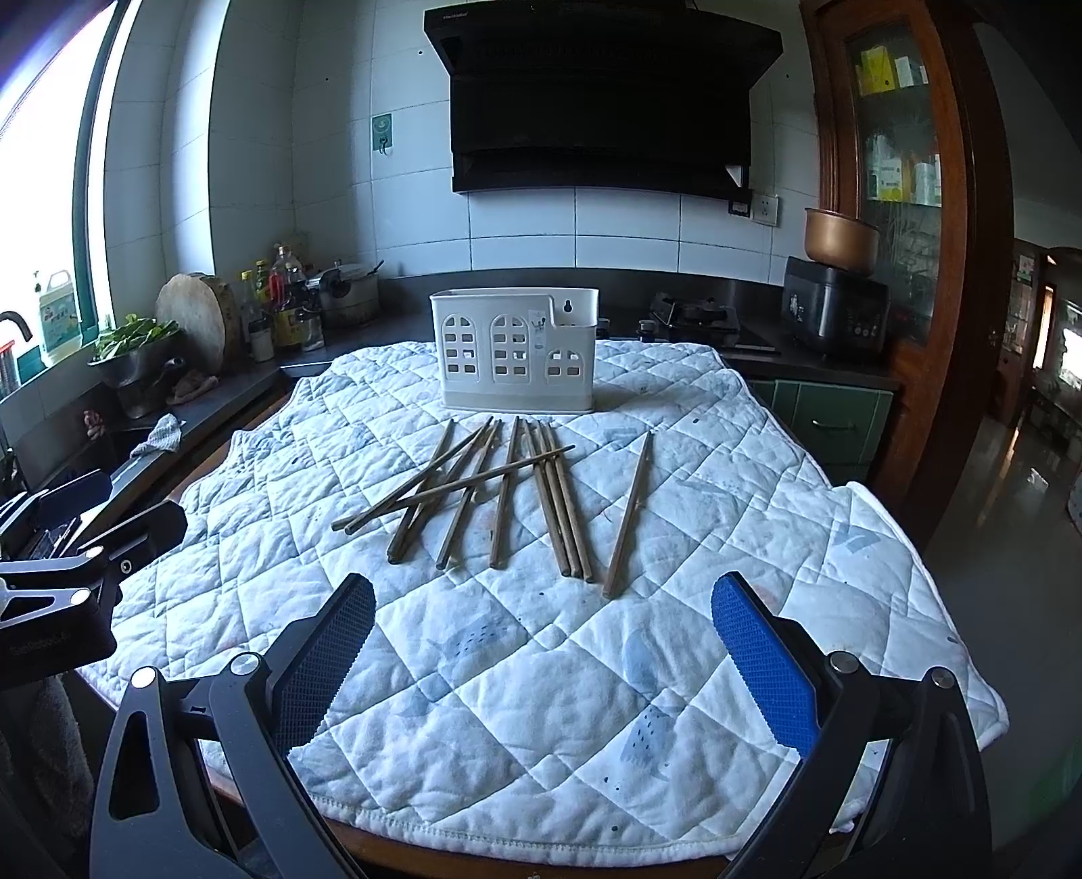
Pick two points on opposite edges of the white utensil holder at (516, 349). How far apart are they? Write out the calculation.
True span ≈ 18.9 cm
Edge pixels: (437, 350), (594, 350)
Apparent span = 594 - 437 = 157 px
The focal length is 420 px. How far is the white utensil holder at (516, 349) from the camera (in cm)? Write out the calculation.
Distance = focal length * true span / apparent span = 420 * 18.9 / 157 = 50.6 cm
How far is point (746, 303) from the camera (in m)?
1.183
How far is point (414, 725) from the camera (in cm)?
17.9
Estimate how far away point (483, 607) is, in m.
0.253
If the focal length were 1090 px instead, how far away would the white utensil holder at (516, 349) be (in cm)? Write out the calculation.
Distance = focal length * true span / apparent span = 1090 * 18.9 / 157 = 131.2 cm
